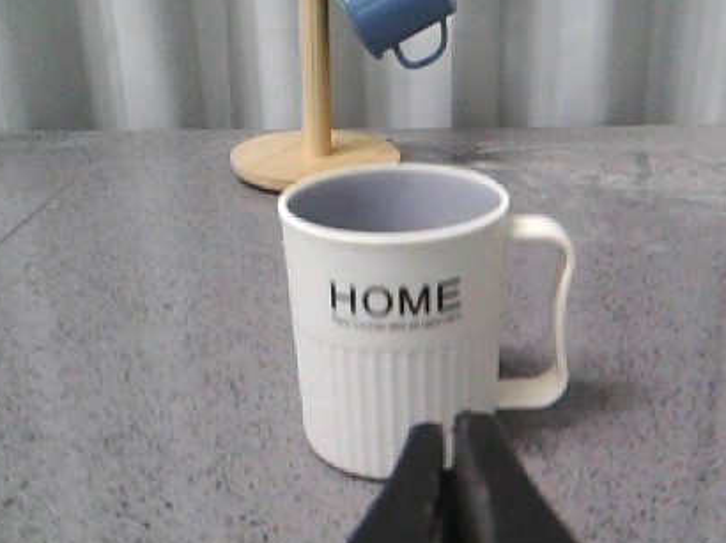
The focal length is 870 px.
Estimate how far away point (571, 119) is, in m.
0.807
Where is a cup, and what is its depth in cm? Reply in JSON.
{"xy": [395, 250], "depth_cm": 27.9}
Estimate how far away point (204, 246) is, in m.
0.524
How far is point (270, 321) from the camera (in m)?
0.436
